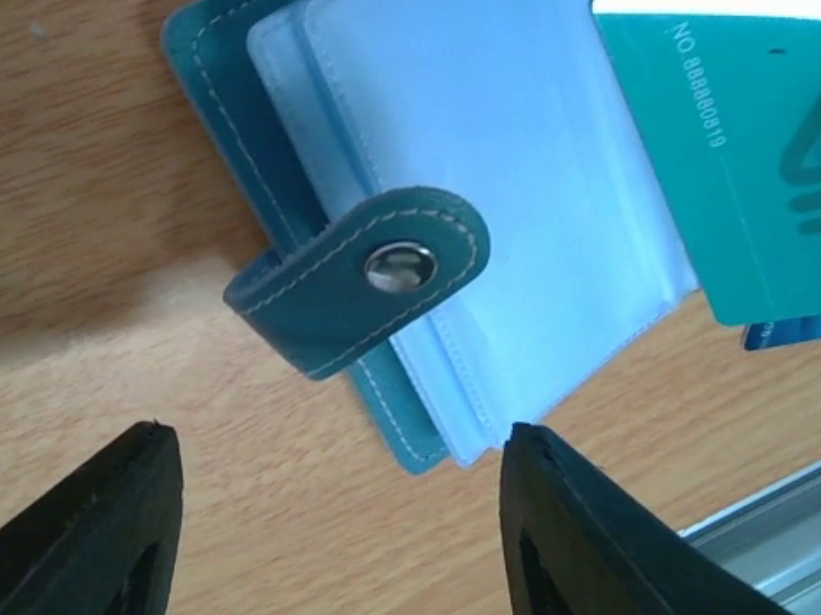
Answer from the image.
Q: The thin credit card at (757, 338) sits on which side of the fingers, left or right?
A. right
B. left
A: A
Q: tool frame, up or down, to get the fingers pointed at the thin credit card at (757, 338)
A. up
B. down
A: B
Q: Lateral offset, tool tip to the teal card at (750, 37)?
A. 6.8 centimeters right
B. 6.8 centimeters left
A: A
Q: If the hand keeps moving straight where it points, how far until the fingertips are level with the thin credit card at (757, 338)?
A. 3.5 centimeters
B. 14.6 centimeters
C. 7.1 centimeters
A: C
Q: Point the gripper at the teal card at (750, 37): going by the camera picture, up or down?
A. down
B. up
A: B
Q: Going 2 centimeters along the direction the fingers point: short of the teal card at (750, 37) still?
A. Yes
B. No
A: A
